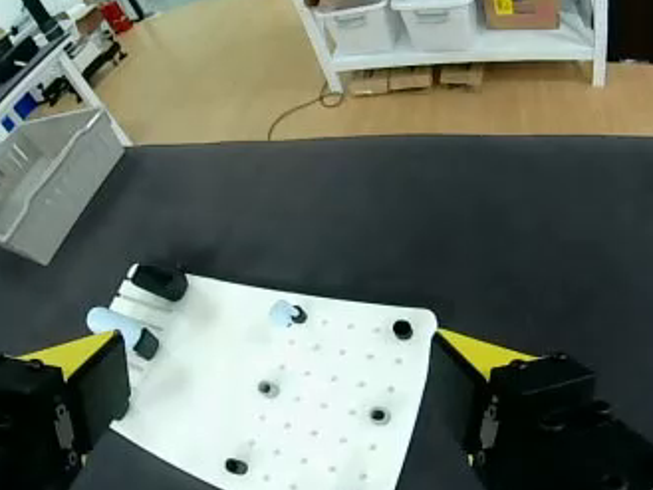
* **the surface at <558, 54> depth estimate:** 1288 millimetres
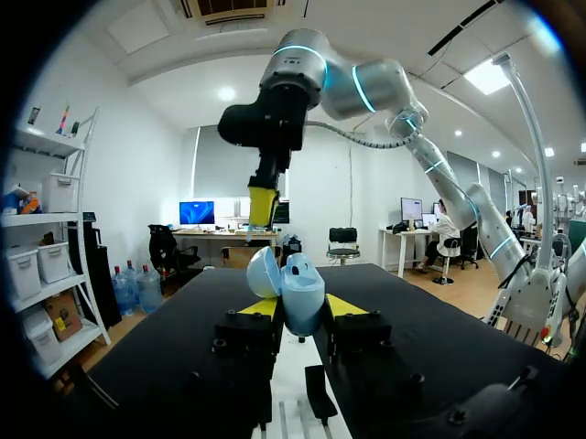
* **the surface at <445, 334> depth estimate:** 226 millimetres
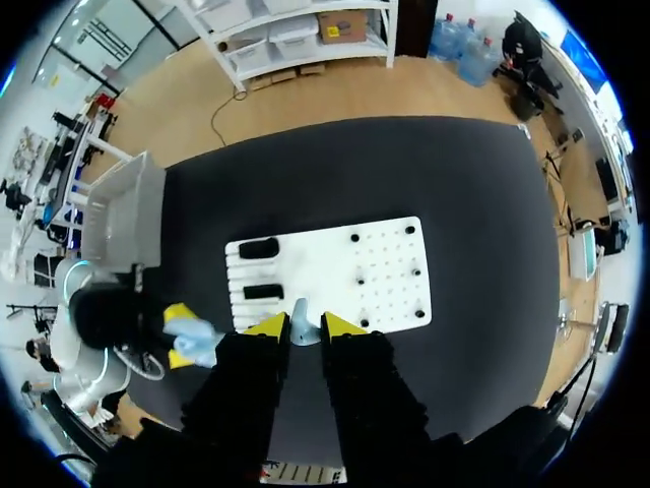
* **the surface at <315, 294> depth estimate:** 293 millimetres
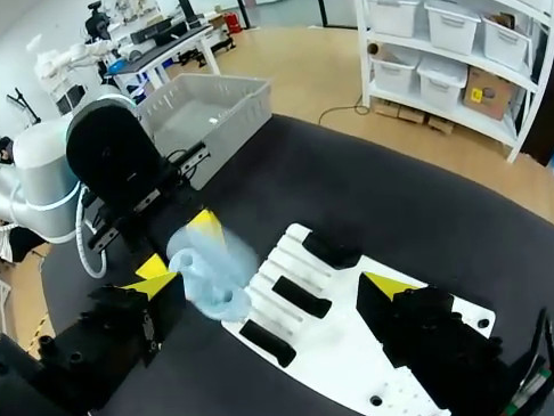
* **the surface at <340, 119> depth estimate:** 1547 millimetres
